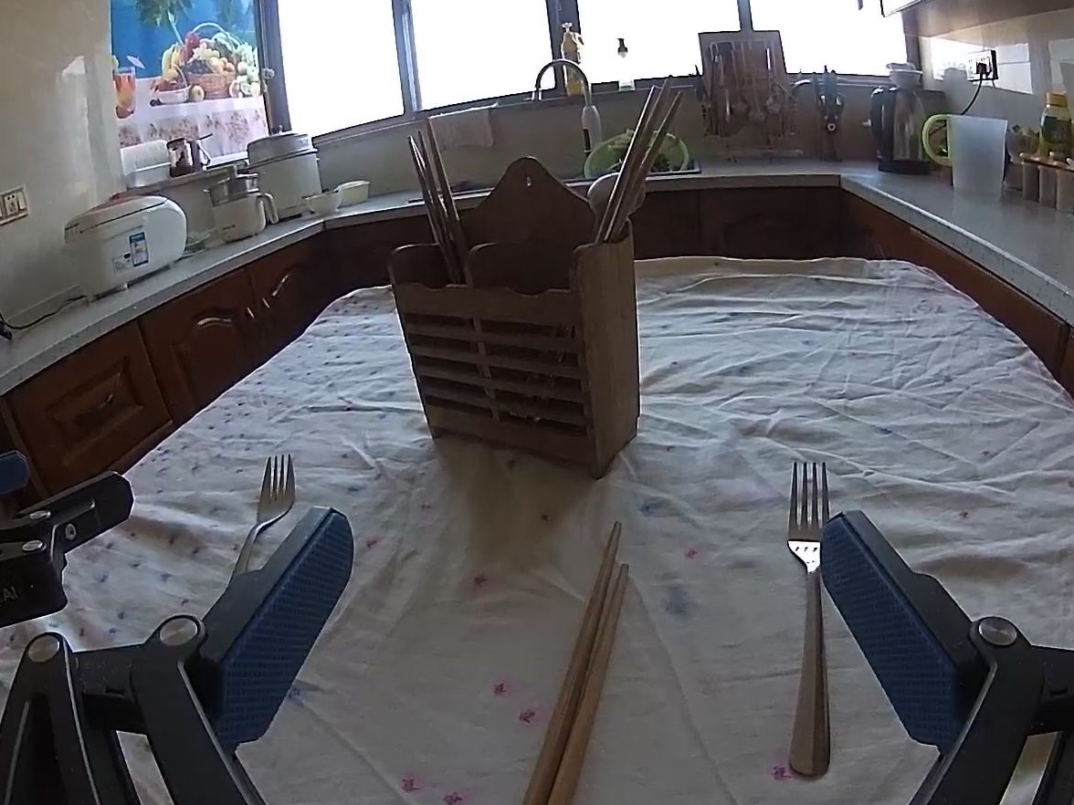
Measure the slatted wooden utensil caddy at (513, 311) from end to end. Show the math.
Actual size ≈ 18.6 cm
Endpoints: (507, 169), (520, 449)
Size in pixels = √((520 − 507)² + (449 − 169)²) = 280 px
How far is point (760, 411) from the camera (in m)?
0.383
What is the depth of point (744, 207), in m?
1.293
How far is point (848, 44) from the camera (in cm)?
166.5
